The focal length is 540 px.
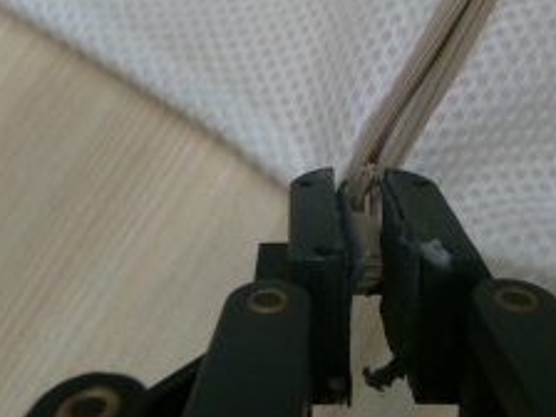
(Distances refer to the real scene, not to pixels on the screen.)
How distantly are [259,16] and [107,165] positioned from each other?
0.059m

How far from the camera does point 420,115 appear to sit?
0.123m

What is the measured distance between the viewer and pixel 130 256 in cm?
13.8

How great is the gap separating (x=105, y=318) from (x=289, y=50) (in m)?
0.084

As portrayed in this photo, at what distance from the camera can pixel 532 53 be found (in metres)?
0.133

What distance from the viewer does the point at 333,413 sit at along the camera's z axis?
0.415 ft

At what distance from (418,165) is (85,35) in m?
0.099

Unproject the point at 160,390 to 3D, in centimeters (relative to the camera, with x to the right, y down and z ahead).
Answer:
(-1.4, 2.2, 6.6)

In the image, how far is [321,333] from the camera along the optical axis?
0.266 feet

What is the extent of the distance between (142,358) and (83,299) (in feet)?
0.069

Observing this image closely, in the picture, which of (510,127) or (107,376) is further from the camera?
(510,127)

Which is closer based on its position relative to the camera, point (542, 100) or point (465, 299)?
point (465, 299)

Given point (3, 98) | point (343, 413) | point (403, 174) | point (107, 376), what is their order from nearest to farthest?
point (107, 376) < point (403, 174) < point (343, 413) < point (3, 98)

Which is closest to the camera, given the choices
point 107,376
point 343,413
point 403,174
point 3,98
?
point 107,376

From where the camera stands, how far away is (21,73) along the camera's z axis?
151mm

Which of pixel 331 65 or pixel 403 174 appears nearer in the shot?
pixel 403 174

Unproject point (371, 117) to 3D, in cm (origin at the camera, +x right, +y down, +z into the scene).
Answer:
(2.2, -2.1, 12.2)

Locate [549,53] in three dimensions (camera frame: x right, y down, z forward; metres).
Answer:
(0.071, -0.040, 0.134)

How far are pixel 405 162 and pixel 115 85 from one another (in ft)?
0.268

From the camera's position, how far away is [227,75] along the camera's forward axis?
14.7 centimetres

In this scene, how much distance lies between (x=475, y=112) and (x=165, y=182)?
0.079 meters

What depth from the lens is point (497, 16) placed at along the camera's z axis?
0.137 meters

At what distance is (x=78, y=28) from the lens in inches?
6.00
